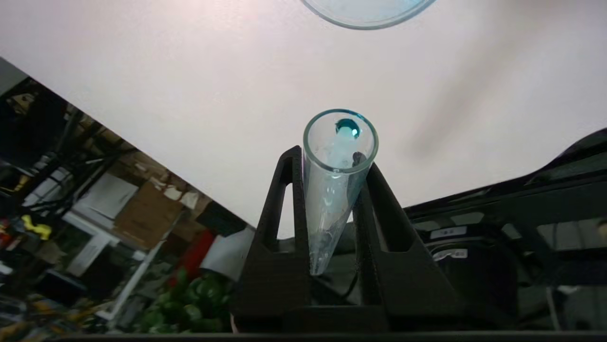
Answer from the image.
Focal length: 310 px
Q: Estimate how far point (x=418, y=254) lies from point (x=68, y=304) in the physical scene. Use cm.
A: Point (x=68, y=304) and point (x=418, y=254) are 288.6 cm apart.
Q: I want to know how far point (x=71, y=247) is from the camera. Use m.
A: Point (x=71, y=247) is at a depth of 2.646 m.
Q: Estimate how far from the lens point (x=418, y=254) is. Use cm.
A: Looking through the camera, point (x=418, y=254) is about 7.9 cm away.
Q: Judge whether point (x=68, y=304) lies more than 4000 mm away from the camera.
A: nope
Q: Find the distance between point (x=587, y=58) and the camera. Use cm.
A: Seen from the camera, point (x=587, y=58) lies at a depth of 17.1 cm.
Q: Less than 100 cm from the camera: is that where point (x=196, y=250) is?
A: nope
